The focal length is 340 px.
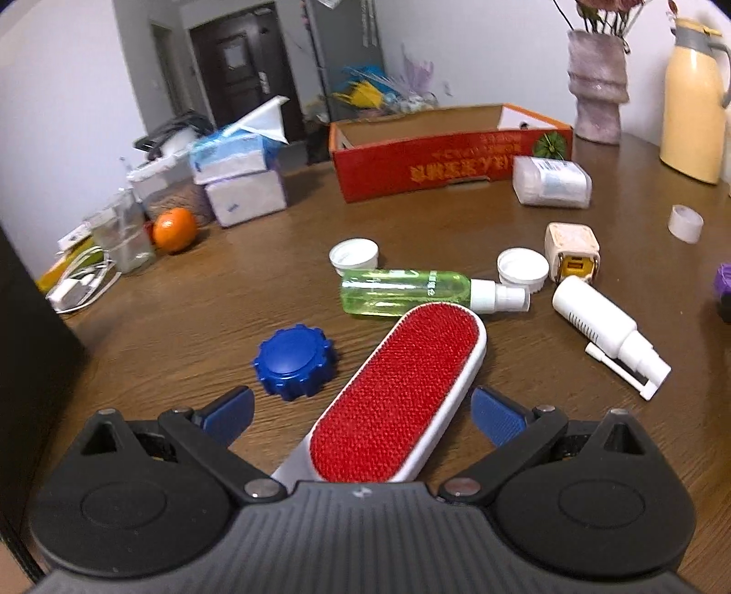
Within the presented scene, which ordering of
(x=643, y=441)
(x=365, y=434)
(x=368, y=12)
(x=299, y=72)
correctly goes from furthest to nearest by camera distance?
(x=299, y=72) > (x=368, y=12) > (x=365, y=434) > (x=643, y=441)

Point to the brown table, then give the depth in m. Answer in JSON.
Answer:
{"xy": [183, 320], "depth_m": 0.296}

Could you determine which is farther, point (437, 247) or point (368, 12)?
point (368, 12)

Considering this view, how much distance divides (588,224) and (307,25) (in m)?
3.09

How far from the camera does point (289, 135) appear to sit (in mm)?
4226

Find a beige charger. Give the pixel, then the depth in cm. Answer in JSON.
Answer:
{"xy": [571, 251], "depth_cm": 21.9}

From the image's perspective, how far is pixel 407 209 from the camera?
378 millimetres

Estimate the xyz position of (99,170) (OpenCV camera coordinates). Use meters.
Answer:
(-2.106, -1.067, 1.957)

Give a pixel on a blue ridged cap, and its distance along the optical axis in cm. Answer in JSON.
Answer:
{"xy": [293, 361], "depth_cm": 20.8}

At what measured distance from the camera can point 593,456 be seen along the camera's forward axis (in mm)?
60

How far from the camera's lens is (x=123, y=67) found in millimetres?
1575

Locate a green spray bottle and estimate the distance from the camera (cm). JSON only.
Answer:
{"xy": [407, 293], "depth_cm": 22.5}

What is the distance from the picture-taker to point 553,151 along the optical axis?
0.38m

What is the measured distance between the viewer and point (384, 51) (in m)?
2.33

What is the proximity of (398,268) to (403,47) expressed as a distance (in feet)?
8.12

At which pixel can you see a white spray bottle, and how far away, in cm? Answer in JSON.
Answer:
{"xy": [603, 329], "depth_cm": 17.3}

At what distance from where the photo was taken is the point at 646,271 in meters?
0.23

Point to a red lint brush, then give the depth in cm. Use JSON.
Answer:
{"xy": [402, 398], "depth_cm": 15.9}

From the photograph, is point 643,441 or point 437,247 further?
point 437,247

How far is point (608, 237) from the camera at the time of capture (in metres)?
0.28

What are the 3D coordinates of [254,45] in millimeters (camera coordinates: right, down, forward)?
(-1424, -3367, 3328)

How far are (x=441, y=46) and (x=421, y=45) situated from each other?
29.1 cm

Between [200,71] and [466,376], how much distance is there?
194.19 inches
